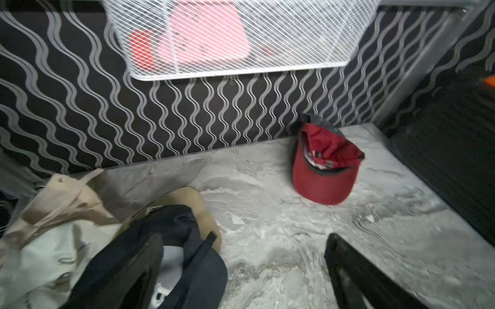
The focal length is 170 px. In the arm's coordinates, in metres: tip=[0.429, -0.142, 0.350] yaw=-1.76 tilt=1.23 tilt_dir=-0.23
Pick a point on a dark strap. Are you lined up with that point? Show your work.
Dark strap: at (188, 276)
Going straight down, the gripper lands at: (228, 299)
Offset right in the picture ≈ -0.065 m
Offset up in the picture ≈ 0.018 m
Picture right, in the arm's axes = (cos(yaw), sin(yaw)) = (cos(-1.76), sin(-1.76)) = (-0.188, -0.982)
Picture up, in the arm's axes = (-sin(yaw), cos(yaw)) = (0.982, -0.188)
Move = offset right * picture right + offset up * picture up = -0.065 * (-0.188, -0.982) + 0.018 * (0.982, -0.188) = (0.030, 0.060) m
Target = tip + move = (0.429, -0.142) + (0.030, 0.060) = (0.459, -0.082) m
Distance to move = sqrt(0.030^2 + 0.060^2) = 0.067 m
Lined up (within 0.02 m)? 0.067 >= 0.02, so no
